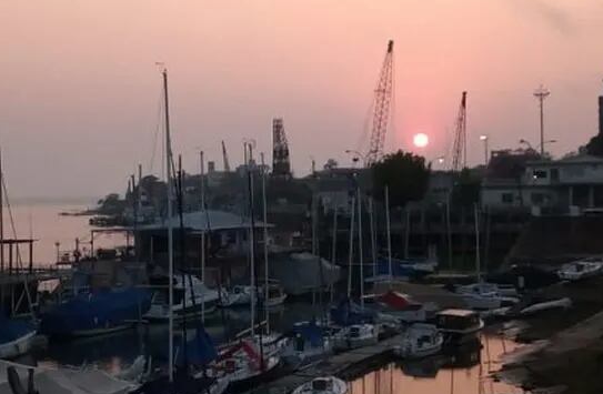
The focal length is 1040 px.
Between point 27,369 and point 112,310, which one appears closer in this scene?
point 27,369

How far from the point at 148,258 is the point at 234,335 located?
23.9 m

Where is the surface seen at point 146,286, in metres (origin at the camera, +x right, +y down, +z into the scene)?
(-9.53, 5.51, 63.56)

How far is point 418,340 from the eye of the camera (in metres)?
47.4

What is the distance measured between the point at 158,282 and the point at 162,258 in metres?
9.37

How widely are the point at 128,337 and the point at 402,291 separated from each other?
21.5 m

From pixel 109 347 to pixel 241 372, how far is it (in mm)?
16969

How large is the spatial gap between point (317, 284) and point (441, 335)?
1015 inches

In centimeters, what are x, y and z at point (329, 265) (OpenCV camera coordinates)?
(207, 516, 7815)

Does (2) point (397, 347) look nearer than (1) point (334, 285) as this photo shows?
Yes

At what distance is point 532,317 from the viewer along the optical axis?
60.8 meters

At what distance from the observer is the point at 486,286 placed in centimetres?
6608

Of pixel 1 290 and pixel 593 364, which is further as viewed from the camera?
pixel 1 290

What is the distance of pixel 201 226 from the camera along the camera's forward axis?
244ft

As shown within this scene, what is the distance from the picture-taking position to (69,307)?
180 feet

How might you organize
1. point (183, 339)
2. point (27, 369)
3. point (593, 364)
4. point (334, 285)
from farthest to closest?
point (334, 285) → point (593, 364) → point (183, 339) → point (27, 369)

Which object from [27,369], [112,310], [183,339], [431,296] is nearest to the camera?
[27,369]

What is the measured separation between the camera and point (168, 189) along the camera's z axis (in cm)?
4426

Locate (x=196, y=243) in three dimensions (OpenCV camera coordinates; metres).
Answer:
(-8.06, 3.56, 79.16)

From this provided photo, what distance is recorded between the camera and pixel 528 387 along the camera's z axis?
1569 inches

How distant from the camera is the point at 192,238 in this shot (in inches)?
3089

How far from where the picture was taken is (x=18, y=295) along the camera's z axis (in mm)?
60747

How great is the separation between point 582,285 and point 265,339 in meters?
31.8
